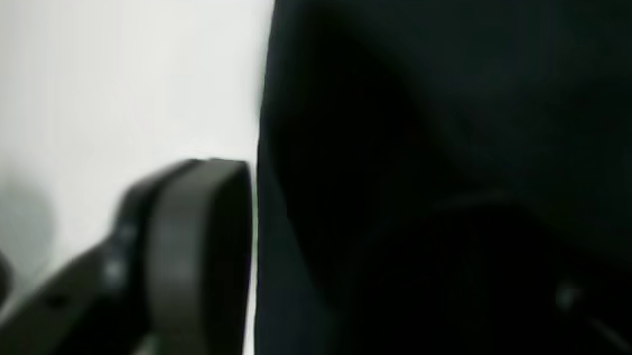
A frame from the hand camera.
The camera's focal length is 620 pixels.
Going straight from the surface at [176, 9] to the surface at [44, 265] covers 16.2 centimeters.
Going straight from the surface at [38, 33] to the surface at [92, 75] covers 4.6 centimeters.
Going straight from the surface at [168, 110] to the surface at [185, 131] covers 1.3 centimeters.
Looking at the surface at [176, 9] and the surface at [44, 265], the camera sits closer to the surface at [176, 9].
